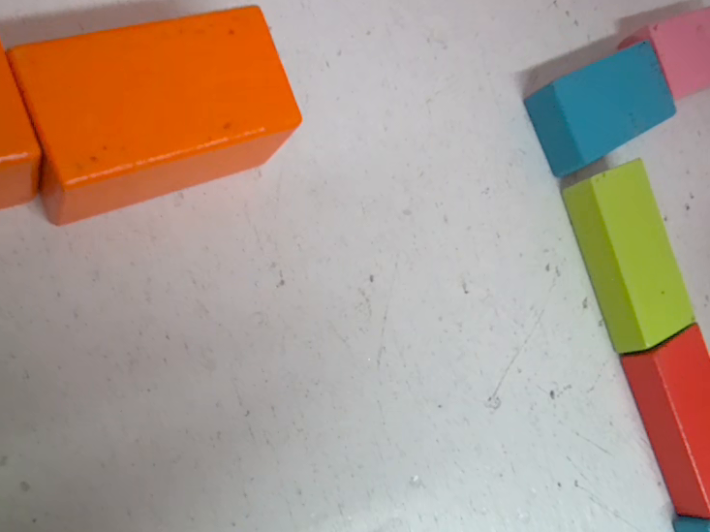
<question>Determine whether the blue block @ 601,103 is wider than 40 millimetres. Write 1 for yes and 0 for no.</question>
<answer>0</answer>
